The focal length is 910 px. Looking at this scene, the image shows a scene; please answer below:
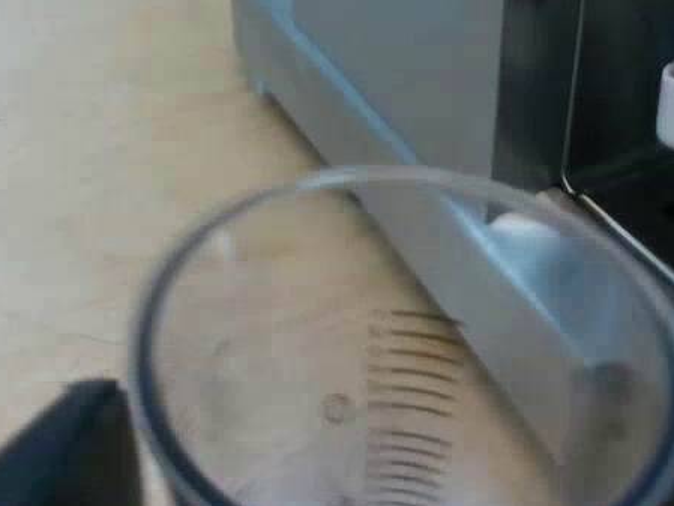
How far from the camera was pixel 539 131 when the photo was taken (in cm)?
19.8

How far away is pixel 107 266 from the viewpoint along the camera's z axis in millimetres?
272

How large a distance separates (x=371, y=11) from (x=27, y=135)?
0.152 m

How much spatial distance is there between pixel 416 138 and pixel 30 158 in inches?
6.04

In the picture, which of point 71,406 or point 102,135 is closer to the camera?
point 71,406

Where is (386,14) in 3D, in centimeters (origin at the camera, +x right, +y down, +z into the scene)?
(1.2, -5.9, 22.5)

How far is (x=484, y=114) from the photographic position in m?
0.195

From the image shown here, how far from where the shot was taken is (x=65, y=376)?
0.788 ft

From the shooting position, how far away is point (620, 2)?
0.603 ft

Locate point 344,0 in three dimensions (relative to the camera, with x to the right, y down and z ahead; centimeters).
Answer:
(0.2, -6.8, 24.6)

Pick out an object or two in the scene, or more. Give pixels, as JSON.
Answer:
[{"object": "clear measuring glass", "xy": [410, 364]}]

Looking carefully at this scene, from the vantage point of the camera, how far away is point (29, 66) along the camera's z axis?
36.2 centimetres

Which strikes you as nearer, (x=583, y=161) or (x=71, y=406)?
(x=71, y=406)

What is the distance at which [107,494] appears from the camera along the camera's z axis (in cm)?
9.6

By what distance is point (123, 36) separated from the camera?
0.381 meters

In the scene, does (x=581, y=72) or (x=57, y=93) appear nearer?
(x=581, y=72)

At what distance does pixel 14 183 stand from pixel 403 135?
14.3 centimetres

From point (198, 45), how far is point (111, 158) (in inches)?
3.28
